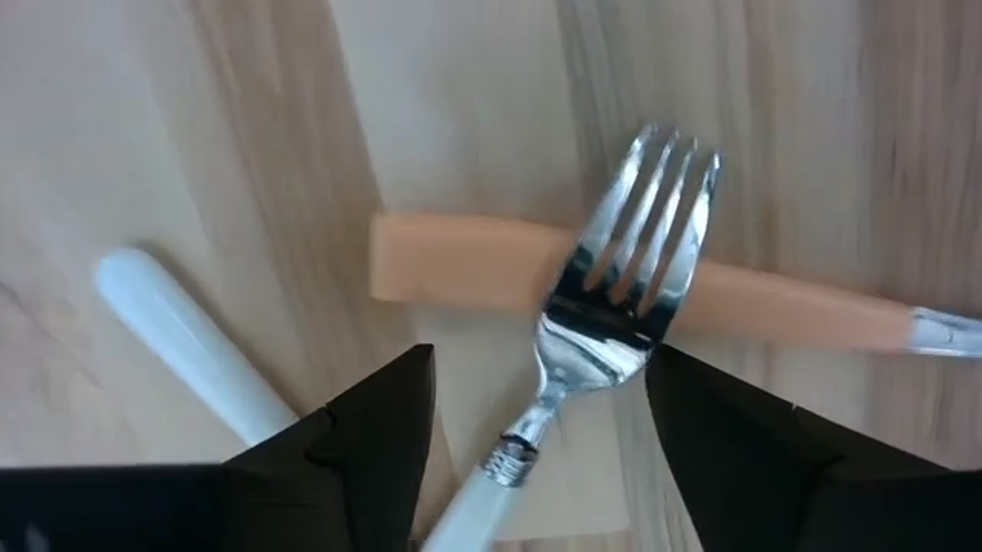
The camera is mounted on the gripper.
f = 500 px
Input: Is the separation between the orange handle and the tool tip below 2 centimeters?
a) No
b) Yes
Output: a
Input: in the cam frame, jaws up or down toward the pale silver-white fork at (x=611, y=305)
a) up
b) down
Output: a
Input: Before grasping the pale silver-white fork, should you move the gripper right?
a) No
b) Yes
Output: b
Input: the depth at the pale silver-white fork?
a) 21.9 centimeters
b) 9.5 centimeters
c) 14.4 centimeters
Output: b
